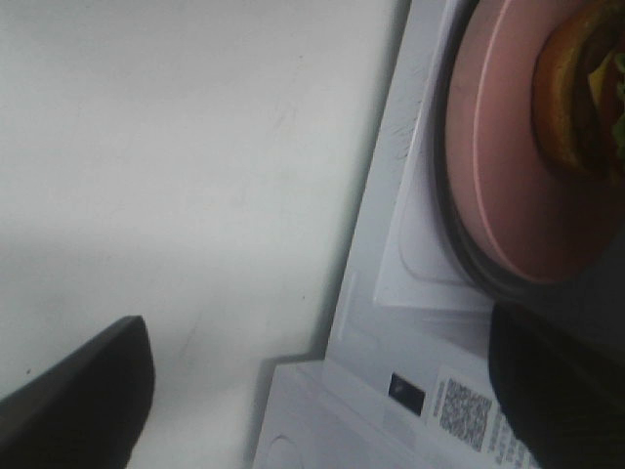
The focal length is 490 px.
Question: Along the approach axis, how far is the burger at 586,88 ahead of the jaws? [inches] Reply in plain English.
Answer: Ignoring sideways offset, the burger at 586,88 is ahead of the fingertips along the gripper's pointing direction by 6.0 in.

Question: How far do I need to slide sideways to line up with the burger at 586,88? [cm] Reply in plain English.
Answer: The lateral offset of the burger at 586,88 from the gripper fingertips is 14.2 cm right.

